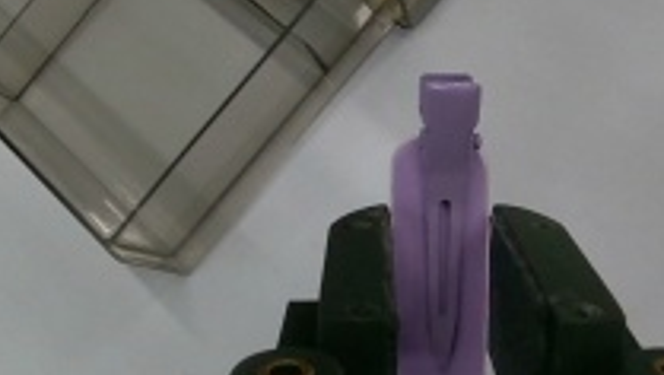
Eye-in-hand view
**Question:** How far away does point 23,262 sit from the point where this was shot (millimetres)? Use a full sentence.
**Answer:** The depth of point 23,262 is 197 millimetres.

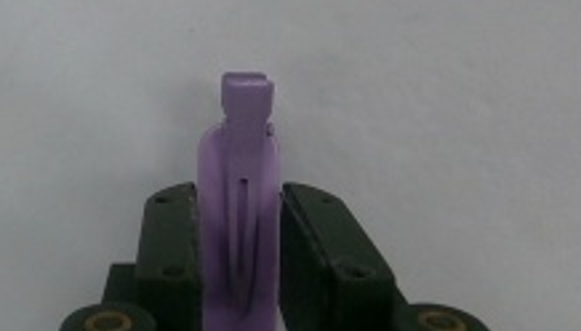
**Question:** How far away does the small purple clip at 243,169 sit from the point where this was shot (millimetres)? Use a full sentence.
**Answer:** The depth of the small purple clip at 243,169 is 89 millimetres.

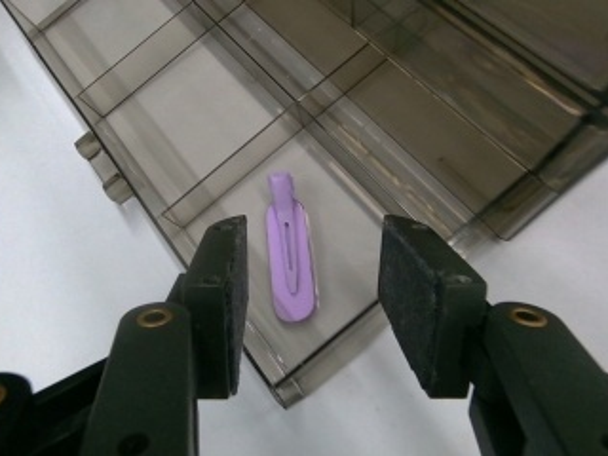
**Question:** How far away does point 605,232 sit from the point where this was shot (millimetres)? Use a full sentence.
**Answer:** The depth of point 605,232 is 142 millimetres.

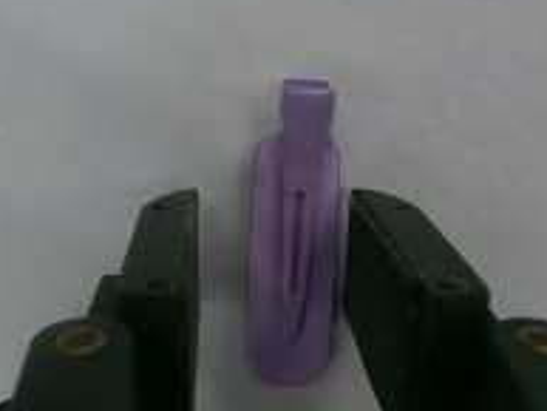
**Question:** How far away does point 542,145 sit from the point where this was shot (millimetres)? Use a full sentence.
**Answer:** The depth of point 542,145 is 109 millimetres.

